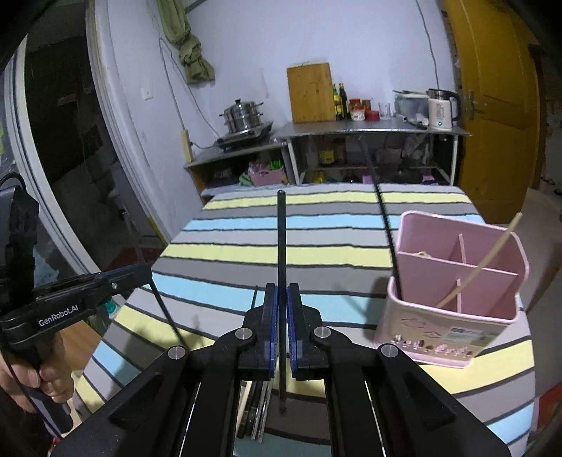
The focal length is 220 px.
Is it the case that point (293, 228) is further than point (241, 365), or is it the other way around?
point (293, 228)

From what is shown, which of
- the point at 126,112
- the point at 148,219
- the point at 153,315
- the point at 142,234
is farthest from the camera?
the point at 142,234

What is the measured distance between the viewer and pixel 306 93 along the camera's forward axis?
126.6 centimetres

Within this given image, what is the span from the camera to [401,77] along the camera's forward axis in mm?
1057

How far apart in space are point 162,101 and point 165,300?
1336 mm

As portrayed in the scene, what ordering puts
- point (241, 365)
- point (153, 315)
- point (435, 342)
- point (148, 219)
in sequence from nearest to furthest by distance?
point (241, 365)
point (435, 342)
point (153, 315)
point (148, 219)

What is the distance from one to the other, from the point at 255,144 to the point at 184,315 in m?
1.111

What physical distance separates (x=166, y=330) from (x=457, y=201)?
2.291 feet

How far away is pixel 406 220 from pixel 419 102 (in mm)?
1267

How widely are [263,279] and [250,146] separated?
1.039 meters

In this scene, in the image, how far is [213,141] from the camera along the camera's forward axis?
1562 mm

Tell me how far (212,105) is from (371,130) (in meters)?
1.210

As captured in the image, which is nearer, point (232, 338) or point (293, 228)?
point (232, 338)

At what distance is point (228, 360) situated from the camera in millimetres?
60

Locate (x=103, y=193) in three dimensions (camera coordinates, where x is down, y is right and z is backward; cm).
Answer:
(-52.7, -216.1, -197.7)

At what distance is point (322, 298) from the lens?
1.001 feet

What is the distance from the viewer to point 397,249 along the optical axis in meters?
0.169

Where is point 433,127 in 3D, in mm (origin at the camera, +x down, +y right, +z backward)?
(-605, 866, -858)

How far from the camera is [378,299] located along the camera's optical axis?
0.278 metres

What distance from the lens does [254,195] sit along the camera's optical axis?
0.623 meters

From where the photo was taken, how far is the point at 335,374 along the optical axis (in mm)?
54

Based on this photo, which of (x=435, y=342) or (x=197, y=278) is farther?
(x=197, y=278)

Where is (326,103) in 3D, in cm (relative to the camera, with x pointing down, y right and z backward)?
(-90.5, 33.0, -125.9)
